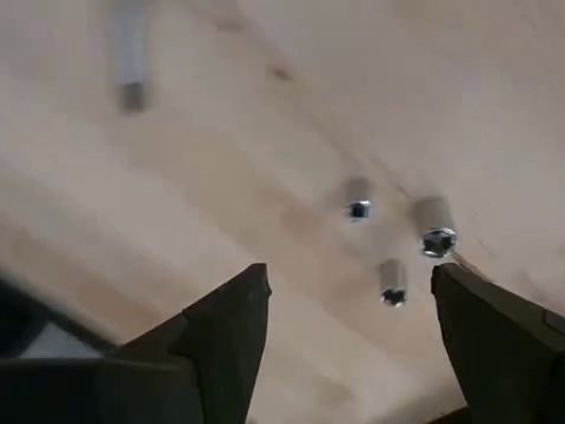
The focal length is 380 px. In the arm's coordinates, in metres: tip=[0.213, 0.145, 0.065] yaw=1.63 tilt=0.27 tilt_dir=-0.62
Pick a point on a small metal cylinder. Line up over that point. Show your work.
Small metal cylinder: at (436, 229)
Going straight down, the gripper lands at: (372, 162)
Error right in the image ≈ 0.030 m
Error up in the image ≈ -0.021 m
Image right, in the arm's axes = (cos(yaw), sin(yaw)) = (cos(1.63), sin(1.63)) = (-0.059, 0.998)
Image up, in the arm's axes = (-sin(yaw), cos(yaw)) = (-0.998, -0.059)
Move = error right × image right + error up × image up = 0.030 × (-0.059, 0.998) + (-0.021) × (-0.998, -0.059) = (0.019, 0.031) m
New position = tip + move = (0.213, 0.145) + (0.019, 0.031) = (0.232, 0.176) m
Length of the move = √(0.019² + 0.031²) = 0.036 m
Lined up before the move (within 0.02 m)? 0.036 ≥ 0.02, so no
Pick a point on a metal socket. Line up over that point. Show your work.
Metal socket: at (357, 186)
Going straight down, the gripper lands at: (372, 162)
Error right in the image ≈ -0.007 m
Error up in the image ≈ -0.013 m
Image right, in the arm's axes = (cos(yaw), sin(yaw)) = (cos(1.63), sin(1.63)) = (-0.059, 0.998)
Image up, in the arm's axes = (-sin(yaw), cos(yaw)) = (-0.998, -0.059)
Move = error right × image right + error up × image up = -0.007 × (-0.059, 0.998) + (-0.013) × (-0.998, -0.059) = (0.013, -0.006) m
New position = tip + move = (0.213, 0.145) + (0.013, -0.006) = (0.226, 0.139) m
Length of the move = √(0.013² + (-0.006)²) = 0.014 m
Lined up before the move (within 0.02 m)? 0.014 < 0.02, so yes
